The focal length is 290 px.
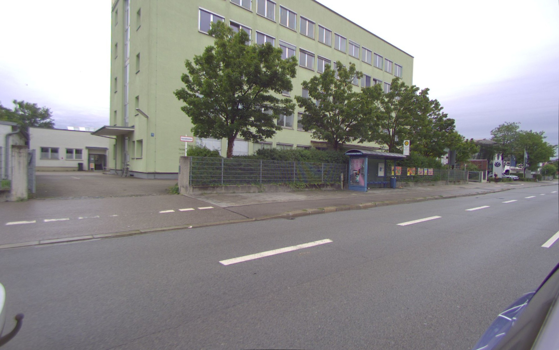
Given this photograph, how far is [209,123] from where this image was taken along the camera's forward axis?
14875 mm

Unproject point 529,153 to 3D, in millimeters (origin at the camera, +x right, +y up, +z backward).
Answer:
(55646, 3737, -63351)

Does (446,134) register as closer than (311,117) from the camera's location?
No

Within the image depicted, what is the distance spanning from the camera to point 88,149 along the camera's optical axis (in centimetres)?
3958

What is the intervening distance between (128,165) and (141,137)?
469cm

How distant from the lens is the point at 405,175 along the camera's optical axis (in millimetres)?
25941

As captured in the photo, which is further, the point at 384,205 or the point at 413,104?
the point at 413,104

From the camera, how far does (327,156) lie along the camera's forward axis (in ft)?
62.9

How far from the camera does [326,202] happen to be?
12791 millimetres

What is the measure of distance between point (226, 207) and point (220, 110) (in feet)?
20.8

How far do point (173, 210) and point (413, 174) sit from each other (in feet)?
77.6

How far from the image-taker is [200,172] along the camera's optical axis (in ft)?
44.0

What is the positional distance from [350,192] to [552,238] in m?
10.7

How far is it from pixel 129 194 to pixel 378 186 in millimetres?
17092

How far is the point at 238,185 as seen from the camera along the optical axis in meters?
14.4

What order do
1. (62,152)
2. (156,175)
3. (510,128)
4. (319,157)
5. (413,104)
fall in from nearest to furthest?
(319,157) < (156,175) < (413,104) < (62,152) < (510,128)

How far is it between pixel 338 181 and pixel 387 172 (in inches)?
255

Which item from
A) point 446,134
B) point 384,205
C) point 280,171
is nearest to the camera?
point 384,205

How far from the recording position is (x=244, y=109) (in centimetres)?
1389

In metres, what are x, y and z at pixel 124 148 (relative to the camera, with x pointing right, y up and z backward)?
(-14.37, 2.17, -27.49)

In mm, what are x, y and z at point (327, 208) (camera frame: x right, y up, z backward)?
(2030, -1379, -11351)

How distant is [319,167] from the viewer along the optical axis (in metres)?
19.0
